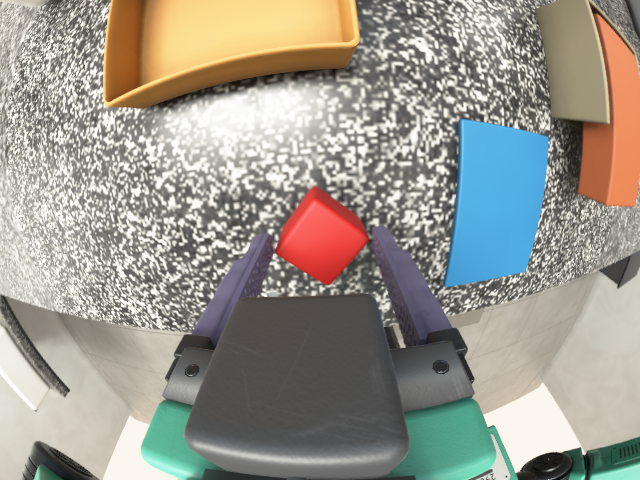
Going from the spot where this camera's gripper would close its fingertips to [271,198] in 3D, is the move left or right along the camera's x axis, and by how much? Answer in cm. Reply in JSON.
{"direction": "left", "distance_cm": 4.4}

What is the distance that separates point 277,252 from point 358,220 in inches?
2.70

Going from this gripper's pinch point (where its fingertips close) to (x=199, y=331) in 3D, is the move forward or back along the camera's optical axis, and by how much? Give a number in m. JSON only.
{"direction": "back", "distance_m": 0.087}

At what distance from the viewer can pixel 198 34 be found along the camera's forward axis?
0.460 feet

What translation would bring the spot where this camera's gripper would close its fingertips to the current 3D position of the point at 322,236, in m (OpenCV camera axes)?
(0.000, -0.003, -0.006)

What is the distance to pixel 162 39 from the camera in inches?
5.37

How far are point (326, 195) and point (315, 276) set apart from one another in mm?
63

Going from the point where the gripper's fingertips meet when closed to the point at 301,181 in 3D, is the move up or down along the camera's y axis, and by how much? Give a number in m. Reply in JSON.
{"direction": "up", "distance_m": 0.051}

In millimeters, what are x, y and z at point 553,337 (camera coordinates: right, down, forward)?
(2860, 1194, 1792)

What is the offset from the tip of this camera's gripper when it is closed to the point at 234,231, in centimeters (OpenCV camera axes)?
(-8.3, -0.8, 5.2)

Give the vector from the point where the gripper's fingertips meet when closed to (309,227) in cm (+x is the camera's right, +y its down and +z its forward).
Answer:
(-0.8, -0.9, -0.9)

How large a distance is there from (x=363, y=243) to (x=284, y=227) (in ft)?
0.223

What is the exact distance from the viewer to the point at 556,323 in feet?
5.514

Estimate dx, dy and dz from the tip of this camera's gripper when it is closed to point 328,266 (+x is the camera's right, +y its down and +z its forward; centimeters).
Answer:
(0.5, 1.9, 0.3)

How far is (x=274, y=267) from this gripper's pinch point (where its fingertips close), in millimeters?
87

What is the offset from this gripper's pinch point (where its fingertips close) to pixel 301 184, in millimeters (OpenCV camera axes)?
(-17, -48, 37)

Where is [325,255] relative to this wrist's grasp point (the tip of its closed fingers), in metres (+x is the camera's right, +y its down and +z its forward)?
(0.003, 0.010, 0.000)

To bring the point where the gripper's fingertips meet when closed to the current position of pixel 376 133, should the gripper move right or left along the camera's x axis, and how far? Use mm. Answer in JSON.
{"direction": "right", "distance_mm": 47}

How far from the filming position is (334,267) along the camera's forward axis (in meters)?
0.172

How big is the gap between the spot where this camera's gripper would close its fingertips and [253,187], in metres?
0.084
